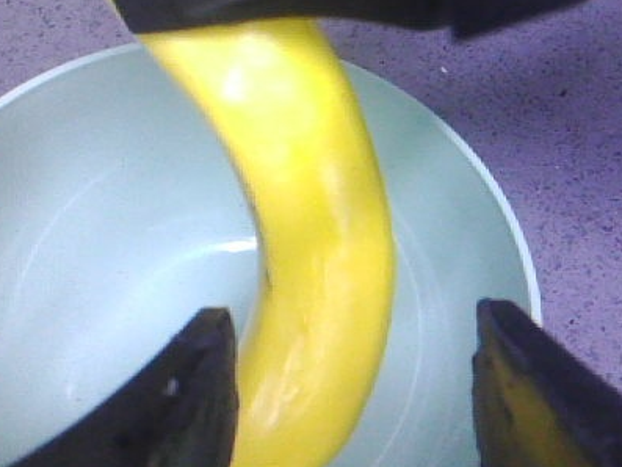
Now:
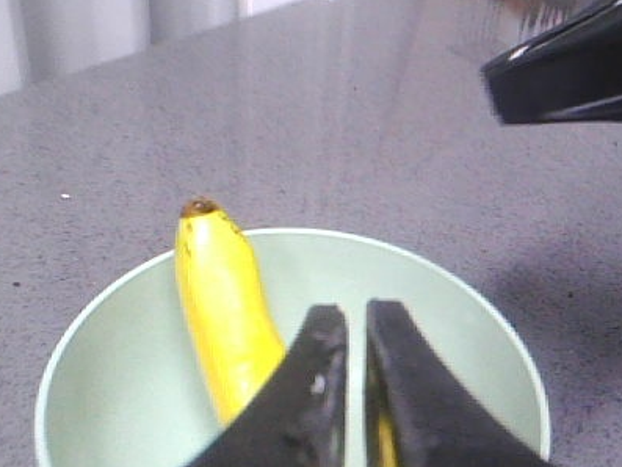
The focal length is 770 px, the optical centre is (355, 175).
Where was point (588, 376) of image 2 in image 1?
[573, 198]
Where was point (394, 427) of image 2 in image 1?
on the gripper
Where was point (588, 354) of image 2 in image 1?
[576, 170]
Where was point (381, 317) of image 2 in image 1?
on the gripper
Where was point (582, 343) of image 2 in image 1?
[570, 156]
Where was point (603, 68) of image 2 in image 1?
moved
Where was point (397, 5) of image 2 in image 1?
out of view
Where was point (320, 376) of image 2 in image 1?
on the gripper
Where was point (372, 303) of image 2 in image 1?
moved
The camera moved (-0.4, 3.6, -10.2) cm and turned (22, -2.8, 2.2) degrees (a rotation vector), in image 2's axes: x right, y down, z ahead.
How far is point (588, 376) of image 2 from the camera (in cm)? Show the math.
In image 1: (573, 198)
Lens distortion: small
With the camera's turn undone = (573, 198) rotated by (-22, 2.8, -2.2) degrees = (643, 506)
Shift in y = 506 - 376 = 130 px
Pixels from centre = 506 - 175 = 331 px
Depth = (focal length * move down - pixels from centre * move ahead) / shift = (770 * 3.6 - 331 * (-10.2)) / 130 = (2772 - (-3376.2)) / 130 = 6148.2 / 130 = 47.3 cm
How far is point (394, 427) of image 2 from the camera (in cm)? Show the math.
In image 1: it moves with the camera, so can't triangulate
Depth by eye: about 8.2 cm
